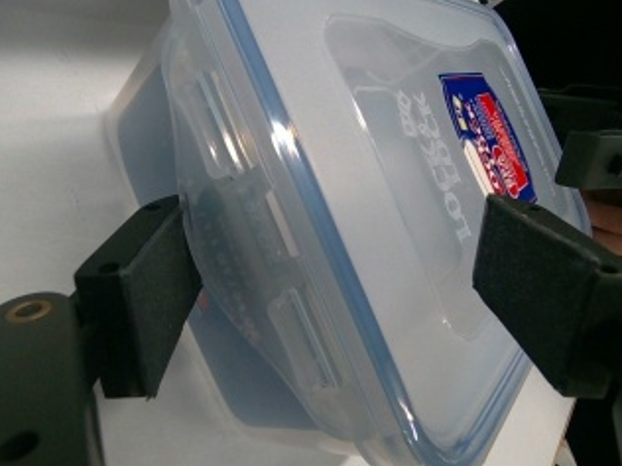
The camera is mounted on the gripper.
The spot at (559,433) appears at a camera distance of 11 inches.
The camera depth at the spot at (187,122) is 3 inches.
By my estimate, the spot at (186,59) is 3 inches from the camera.
As the crow flies, the spot at (144,284) to the spot at (565,116) is 10 inches.
Along the camera's viewing axis, the spot at (565,116) is 10 inches out.
